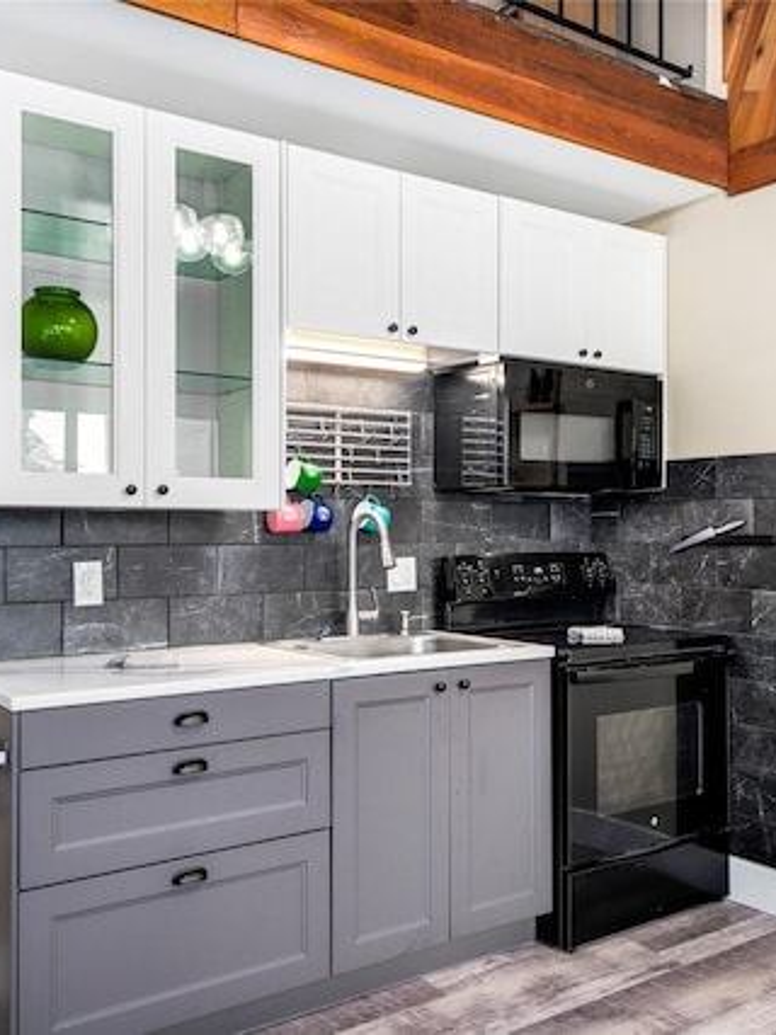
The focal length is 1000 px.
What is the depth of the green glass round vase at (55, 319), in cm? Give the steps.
Edges: (20, 325), (98, 325)
Actual size ≈ 18.6 cm
Size in the image = 98 − 20 = 78 px
Depth = focal length × actual size ÷ size in the image = 1000 × 18.6 ÷ 78 = 238.5 cm
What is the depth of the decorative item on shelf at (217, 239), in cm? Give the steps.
Edges: (175, 243), (250, 243)
Actual size ≈ 19.5 cm
Size in the image = 250 − 175 = 75 px
Depth = focal length × actual size ÷ size in the image = 1000 × 19.5 ÷ 75 = 260.0 cm
